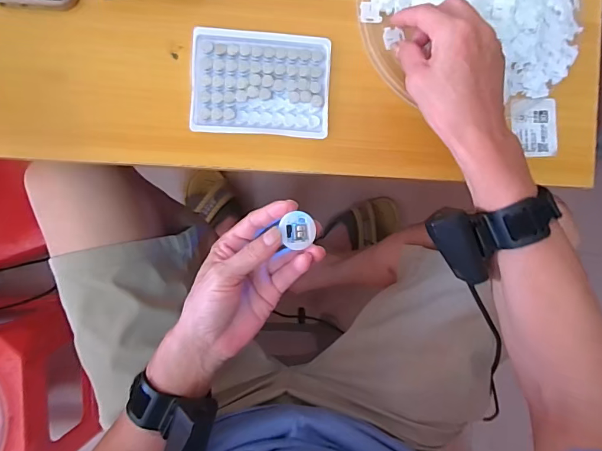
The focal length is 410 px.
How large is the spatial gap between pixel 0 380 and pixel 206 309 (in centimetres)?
41.3

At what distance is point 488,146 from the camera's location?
0.334m

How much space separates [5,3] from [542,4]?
0.498 meters

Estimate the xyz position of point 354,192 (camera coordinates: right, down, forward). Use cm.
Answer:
(11.6, -7.3, 90.4)

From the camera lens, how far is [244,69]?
39.2 centimetres

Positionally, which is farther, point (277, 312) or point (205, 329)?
point (277, 312)

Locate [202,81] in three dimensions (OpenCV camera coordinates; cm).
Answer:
(-9.2, -13.5, 38.6)

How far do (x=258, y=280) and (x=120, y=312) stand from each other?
161 mm

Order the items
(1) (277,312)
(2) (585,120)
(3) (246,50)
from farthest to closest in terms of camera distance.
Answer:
(1) (277,312), (2) (585,120), (3) (246,50)

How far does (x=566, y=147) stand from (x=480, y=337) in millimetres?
221

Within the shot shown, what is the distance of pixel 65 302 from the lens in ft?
1.410

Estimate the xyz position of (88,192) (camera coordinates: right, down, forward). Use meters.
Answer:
(-0.228, -0.035, 0.439)

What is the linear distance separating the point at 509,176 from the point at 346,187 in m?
0.574

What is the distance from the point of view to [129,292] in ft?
1.421

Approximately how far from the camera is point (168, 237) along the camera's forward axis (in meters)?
0.504

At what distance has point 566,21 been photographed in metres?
0.408

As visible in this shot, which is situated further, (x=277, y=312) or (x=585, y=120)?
(x=277, y=312)

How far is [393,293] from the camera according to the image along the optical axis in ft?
1.811

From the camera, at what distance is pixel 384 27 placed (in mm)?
404

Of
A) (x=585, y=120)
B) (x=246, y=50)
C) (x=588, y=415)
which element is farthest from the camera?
(x=585, y=120)

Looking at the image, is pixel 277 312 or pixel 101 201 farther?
pixel 277 312

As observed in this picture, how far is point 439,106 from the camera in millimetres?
345

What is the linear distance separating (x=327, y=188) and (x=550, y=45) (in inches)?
21.11
